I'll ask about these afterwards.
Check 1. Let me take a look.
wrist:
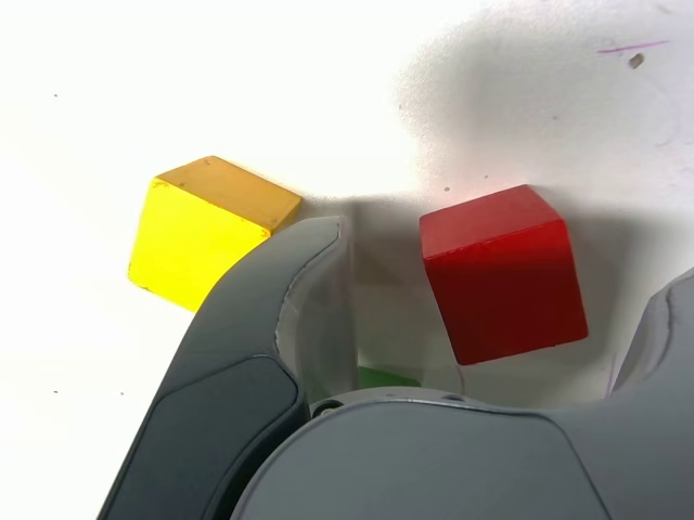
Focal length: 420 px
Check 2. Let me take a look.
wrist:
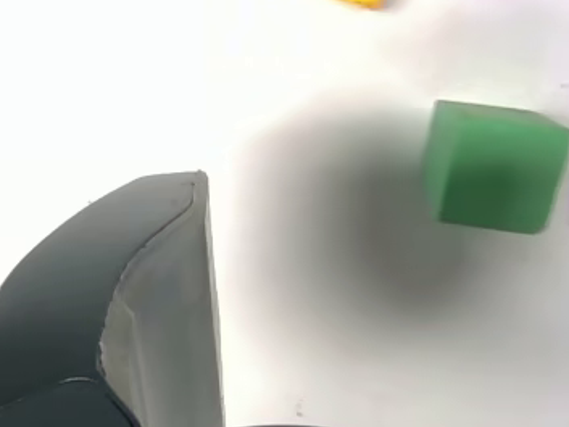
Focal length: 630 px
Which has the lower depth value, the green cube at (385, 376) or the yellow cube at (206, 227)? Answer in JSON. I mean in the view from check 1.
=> {"value": "yellow cube"}
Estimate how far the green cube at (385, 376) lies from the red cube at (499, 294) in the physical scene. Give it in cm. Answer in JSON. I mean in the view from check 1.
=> {"value_cm": 8}
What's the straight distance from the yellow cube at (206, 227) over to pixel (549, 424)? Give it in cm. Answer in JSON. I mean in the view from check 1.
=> {"value_cm": 11}
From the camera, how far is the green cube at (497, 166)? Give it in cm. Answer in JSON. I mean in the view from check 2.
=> {"value_cm": 24}
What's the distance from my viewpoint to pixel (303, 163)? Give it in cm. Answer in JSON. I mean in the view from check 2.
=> {"value_cm": 28}
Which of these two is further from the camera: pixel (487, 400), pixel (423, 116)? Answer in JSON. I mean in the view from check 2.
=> {"value": "pixel (487, 400)"}
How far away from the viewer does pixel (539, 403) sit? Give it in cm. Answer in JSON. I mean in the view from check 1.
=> {"value_cm": 18}
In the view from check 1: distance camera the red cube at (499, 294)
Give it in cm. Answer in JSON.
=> {"value_cm": 13}
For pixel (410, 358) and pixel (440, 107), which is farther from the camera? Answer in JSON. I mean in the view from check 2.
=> {"value": "pixel (410, 358)"}
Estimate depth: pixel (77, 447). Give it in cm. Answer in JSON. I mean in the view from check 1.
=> {"value_cm": 24}
